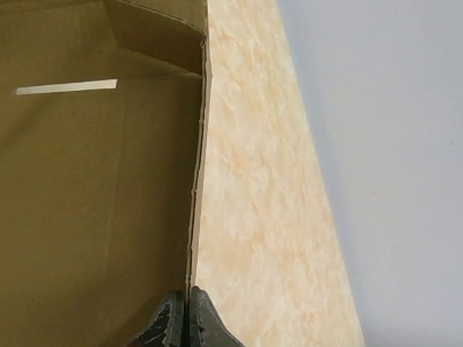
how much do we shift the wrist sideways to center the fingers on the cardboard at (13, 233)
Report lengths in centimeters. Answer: 7.0 left
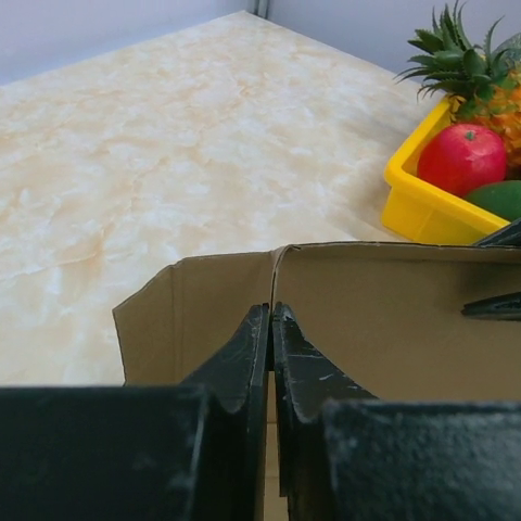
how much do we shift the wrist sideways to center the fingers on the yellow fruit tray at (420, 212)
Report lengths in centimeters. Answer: 12.3 right
